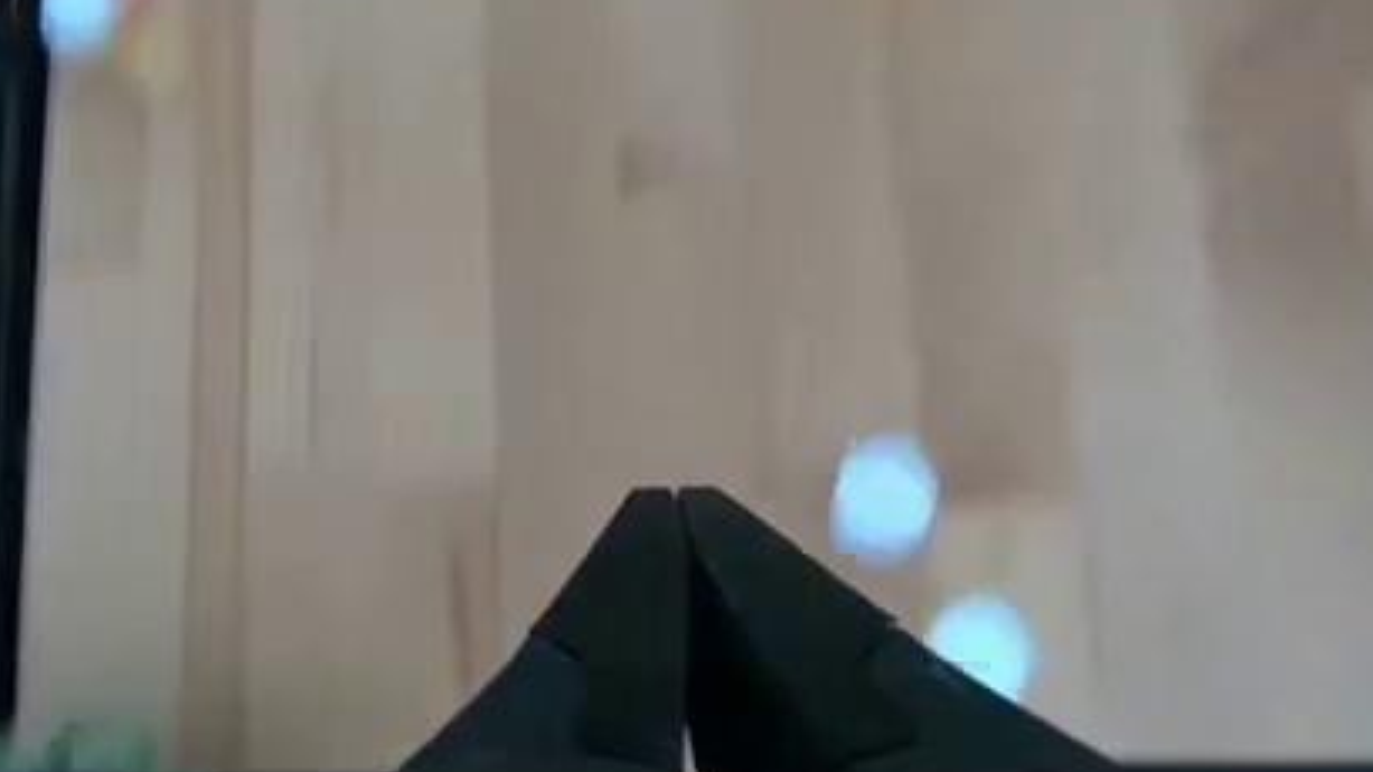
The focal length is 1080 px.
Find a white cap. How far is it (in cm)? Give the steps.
Position in the image: (891, 481)
Endpoints: (872, 565), (899, 433)
Span in pixels = sqrt((899 - 872)^2 + (565 - 433)^2) = 135 px
True span: about 4.3 cm
Depth = focal length * true span / span in pixels = 1080 * 4.3 / 135 = 34.4 cm
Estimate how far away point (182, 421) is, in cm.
40.5
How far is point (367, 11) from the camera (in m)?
0.42
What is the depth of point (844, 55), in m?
0.37
